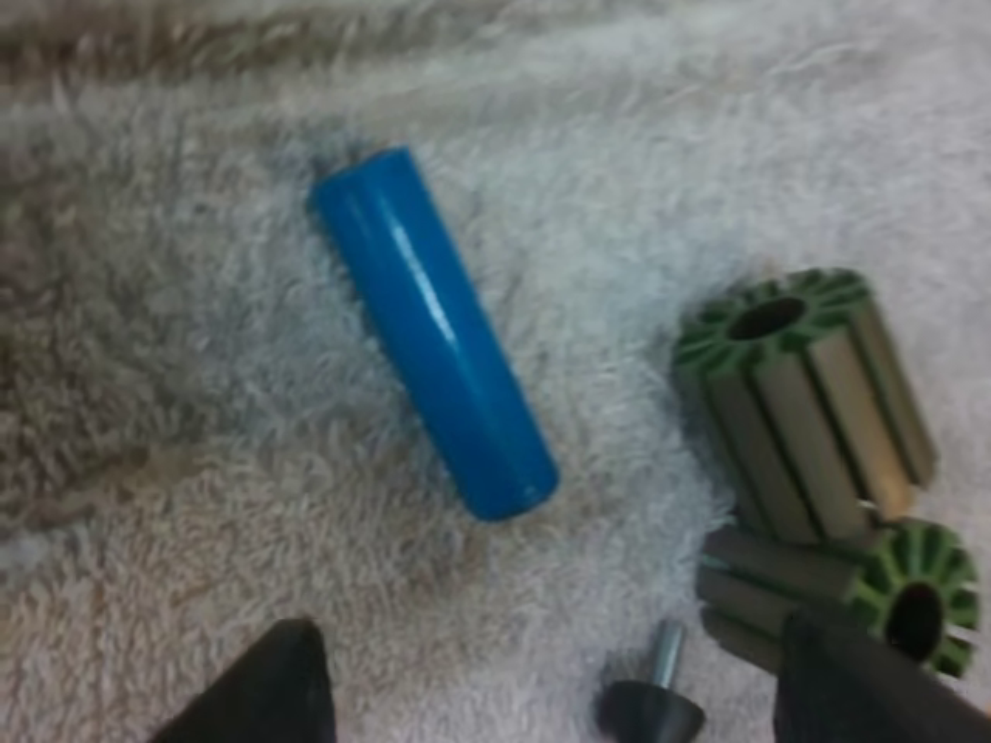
Operator: In comparison with the small black knob, is the loose blue cylinder positioned left or right in the photo?
[A] left [B] right
Robot: [A] left
Operator: Within the camera frame, is the loose blue cylinder situated up or down from the small black knob?
[A] up [B] down
Robot: [A] up
Operator: Is the loose blue cylinder less than 7 mm in width?
[A] No [B] Yes
Robot: [A] No
